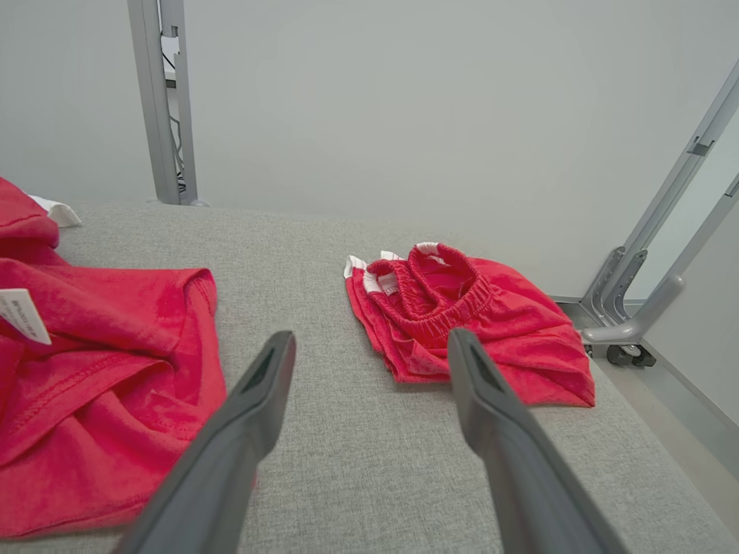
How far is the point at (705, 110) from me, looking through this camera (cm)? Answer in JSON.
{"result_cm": 74.2}

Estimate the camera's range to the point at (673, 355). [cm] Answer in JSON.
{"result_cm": 81.6}

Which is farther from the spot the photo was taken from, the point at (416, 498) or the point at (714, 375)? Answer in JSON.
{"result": "point at (714, 375)"}

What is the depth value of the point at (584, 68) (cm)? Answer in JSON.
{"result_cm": 65.5}

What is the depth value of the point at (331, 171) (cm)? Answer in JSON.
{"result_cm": 68.6}

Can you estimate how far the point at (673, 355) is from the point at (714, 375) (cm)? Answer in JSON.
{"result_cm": 8.8}

